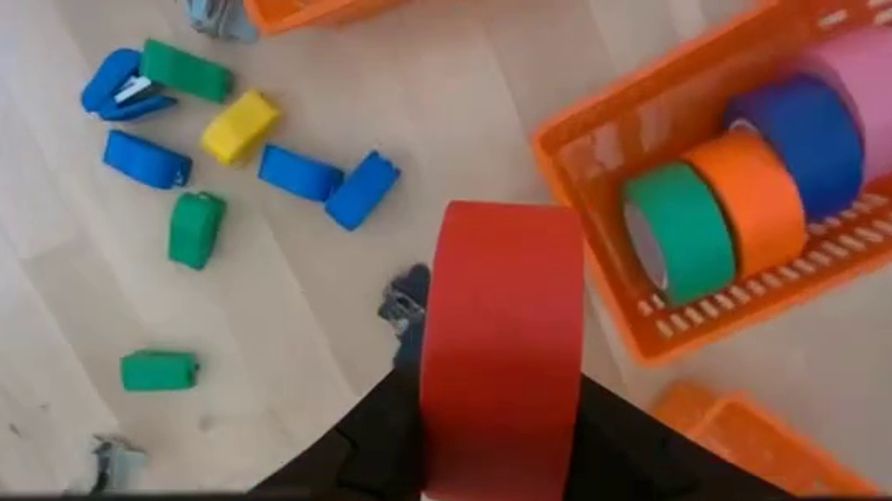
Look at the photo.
The real-world width of the green tape at x=676, y=220 is close to 3.7 centimetres.
Seen from the camera, the red tape roll lies at a depth of 8.1 centimetres.
Of the green tape at x=676, y=220 and the orange basket at x=628, y=131, the more remote from the camera is the orange basket.
The estimated length of the green tape at x=676, y=220 is 5.5 centimetres.
